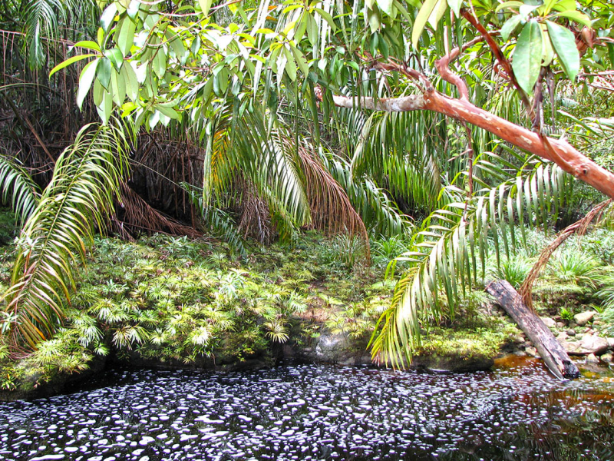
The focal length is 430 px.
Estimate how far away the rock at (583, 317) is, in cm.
511.7
